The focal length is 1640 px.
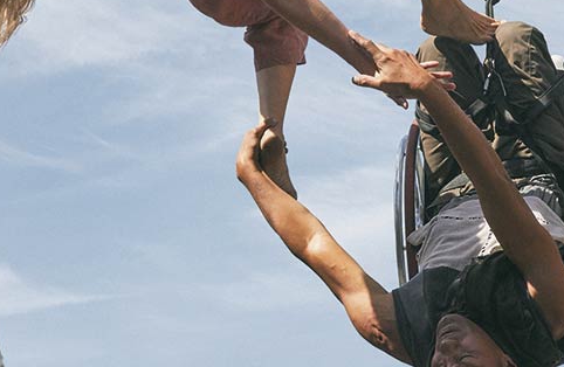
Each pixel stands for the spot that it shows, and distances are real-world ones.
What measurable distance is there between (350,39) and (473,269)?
0.83 meters

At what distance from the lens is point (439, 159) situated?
623cm

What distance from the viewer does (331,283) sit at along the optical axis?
214 inches

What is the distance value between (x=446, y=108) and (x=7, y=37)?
1369mm

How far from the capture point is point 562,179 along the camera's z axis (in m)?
6.16

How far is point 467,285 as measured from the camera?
5.15m

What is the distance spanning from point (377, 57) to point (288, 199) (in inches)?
32.5

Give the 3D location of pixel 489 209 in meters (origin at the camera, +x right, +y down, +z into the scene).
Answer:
(0.64, 0.08, 5.04)

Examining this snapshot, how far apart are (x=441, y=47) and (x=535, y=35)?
41 centimetres

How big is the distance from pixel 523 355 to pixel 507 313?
0.16 meters

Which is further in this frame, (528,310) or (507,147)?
(507,147)

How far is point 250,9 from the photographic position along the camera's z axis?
5.98 m

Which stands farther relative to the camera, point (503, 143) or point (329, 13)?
point (503, 143)

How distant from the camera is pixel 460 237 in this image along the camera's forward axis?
551 centimetres

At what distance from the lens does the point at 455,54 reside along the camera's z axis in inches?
244

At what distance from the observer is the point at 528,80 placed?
623 centimetres

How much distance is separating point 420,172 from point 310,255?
1017 mm

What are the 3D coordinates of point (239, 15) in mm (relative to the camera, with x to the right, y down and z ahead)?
(-156, -616, 5992)

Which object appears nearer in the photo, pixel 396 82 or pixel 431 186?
pixel 396 82

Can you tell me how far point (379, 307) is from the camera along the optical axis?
534 cm

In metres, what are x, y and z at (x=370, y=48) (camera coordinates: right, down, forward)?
(0.27, -0.41, 4.94)
